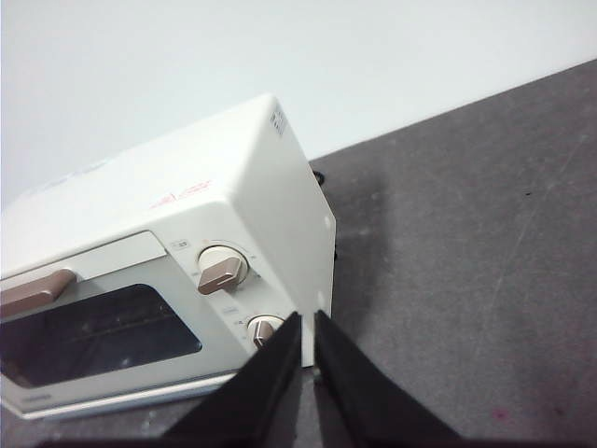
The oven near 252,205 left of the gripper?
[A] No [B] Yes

B

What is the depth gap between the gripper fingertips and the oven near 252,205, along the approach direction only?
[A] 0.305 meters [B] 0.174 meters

B

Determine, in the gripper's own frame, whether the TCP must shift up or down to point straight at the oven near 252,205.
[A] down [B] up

A

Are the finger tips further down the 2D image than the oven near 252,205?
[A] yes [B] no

A

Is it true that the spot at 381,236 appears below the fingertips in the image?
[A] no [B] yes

A

